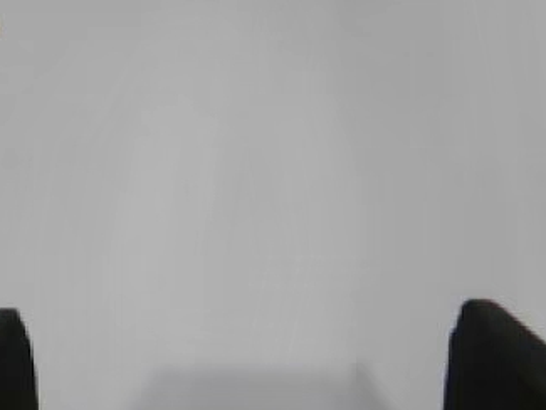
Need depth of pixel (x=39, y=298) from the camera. 0.284 meters
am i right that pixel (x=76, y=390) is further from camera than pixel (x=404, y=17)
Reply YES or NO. NO
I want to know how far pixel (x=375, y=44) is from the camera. 0.348 meters
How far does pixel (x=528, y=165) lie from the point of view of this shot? 0.311 meters
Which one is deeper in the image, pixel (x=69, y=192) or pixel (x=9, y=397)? pixel (x=69, y=192)
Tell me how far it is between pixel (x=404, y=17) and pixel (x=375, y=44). 0.020 meters
